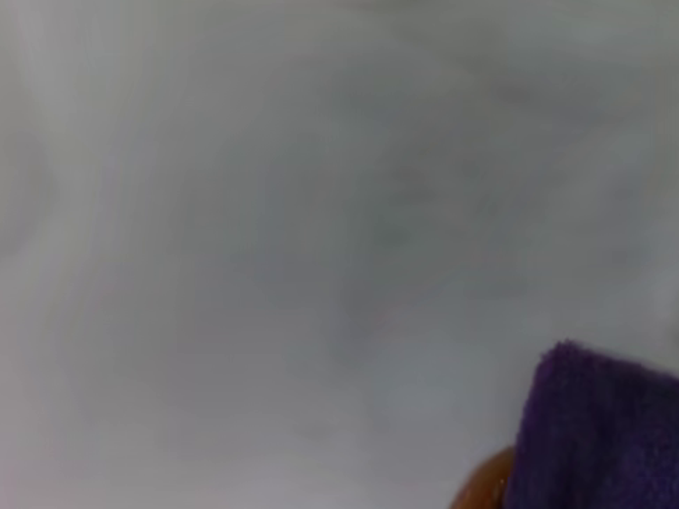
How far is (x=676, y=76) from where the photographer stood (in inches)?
8.74

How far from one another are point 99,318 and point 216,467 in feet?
0.167

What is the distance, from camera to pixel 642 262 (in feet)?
0.698

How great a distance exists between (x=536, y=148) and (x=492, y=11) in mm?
42

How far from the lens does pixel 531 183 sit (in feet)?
0.724

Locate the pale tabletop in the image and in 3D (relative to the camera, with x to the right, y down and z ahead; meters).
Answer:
(278,247), at (-0.016, -0.002, 0.226)

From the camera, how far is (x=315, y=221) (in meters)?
0.226

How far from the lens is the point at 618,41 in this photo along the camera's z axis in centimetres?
22.6

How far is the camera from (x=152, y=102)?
0.240 m

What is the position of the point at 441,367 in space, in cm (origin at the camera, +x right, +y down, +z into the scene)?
(2.6, 2.9, 21.3)

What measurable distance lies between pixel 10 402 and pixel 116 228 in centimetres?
5.2

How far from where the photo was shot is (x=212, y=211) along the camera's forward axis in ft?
0.758

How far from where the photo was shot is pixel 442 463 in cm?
20.8

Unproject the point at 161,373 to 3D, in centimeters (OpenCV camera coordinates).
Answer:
(-4.6, 3.1, 22.3)
